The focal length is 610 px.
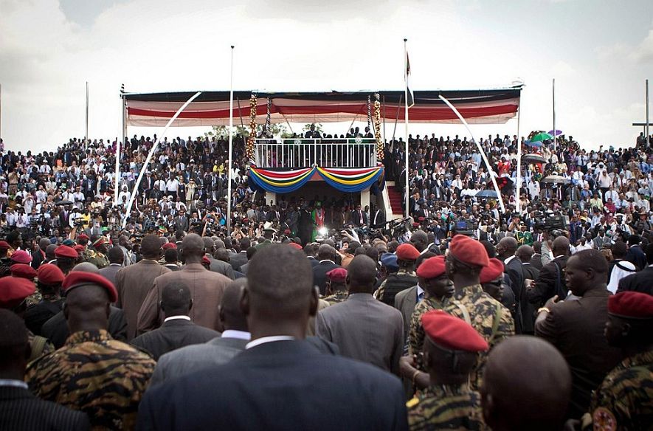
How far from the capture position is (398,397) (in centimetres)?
203

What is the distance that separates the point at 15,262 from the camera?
26.3ft

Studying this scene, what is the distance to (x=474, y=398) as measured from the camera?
2.66 metres

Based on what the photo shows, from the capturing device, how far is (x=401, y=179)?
25.0 metres

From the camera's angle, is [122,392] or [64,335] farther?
[64,335]

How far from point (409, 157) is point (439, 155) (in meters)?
1.54

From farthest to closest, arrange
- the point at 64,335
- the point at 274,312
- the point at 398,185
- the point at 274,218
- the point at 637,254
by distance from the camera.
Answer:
the point at 398,185 → the point at 274,218 → the point at 637,254 → the point at 64,335 → the point at 274,312

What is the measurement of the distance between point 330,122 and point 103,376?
84.1 ft

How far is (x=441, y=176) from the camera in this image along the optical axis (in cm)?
2461

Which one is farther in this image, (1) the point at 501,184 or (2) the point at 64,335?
(1) the point at 501,184

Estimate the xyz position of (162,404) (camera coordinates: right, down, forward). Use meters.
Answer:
(-0.51, 0.59, 1.91)

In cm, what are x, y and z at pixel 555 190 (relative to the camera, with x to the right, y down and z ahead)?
(954, -106, 2552)

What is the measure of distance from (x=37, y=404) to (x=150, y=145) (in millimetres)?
28599

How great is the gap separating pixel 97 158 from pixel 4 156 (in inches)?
167

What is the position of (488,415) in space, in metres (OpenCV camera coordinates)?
(0.53, 0.65, 2.01)

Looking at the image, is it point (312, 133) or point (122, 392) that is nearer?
point (122, 392)

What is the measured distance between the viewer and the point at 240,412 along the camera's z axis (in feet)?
6.03

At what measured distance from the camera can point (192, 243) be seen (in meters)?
5.72

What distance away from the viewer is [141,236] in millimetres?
14594

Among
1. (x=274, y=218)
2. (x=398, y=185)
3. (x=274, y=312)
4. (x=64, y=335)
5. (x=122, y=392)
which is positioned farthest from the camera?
(x=398, y=185)

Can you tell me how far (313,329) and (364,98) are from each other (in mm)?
20188

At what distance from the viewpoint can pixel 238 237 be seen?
57.8 feet

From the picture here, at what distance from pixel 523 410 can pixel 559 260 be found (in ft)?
17.9
